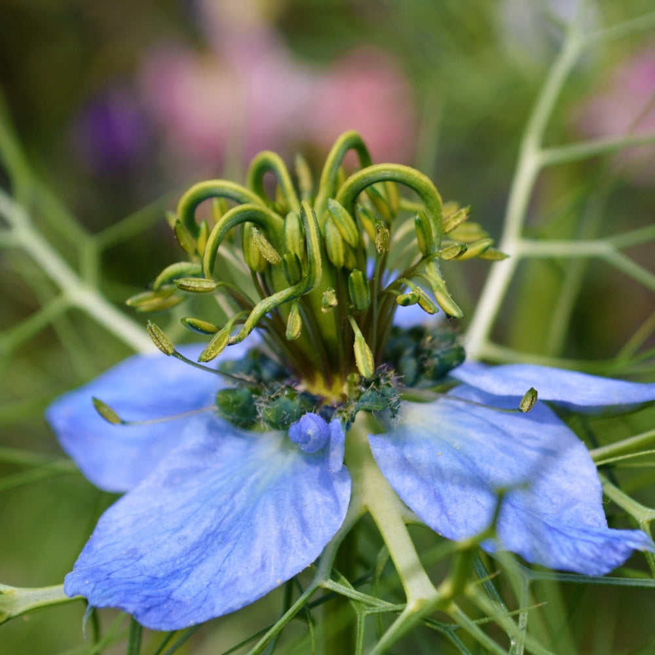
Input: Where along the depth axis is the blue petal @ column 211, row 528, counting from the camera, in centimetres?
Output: Around 6.8 centimetres.
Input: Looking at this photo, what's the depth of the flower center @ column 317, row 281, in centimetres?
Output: Approximately 7.1 centimetres.
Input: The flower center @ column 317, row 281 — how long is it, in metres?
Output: Maybe 0.024 metres.
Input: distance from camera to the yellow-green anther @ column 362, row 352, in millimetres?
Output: Roughly 71 millimetres from the viewpoint.
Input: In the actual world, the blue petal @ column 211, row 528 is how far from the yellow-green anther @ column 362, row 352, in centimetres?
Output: My estimate is 1.4 centimetres.
